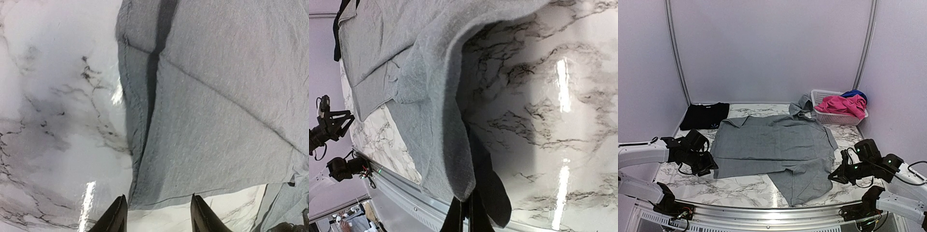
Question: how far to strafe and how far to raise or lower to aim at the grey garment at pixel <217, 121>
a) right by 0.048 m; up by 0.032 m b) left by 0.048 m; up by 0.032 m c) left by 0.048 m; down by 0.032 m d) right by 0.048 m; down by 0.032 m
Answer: a

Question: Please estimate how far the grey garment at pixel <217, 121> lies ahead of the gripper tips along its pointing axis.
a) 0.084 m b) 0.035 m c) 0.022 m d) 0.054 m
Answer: d

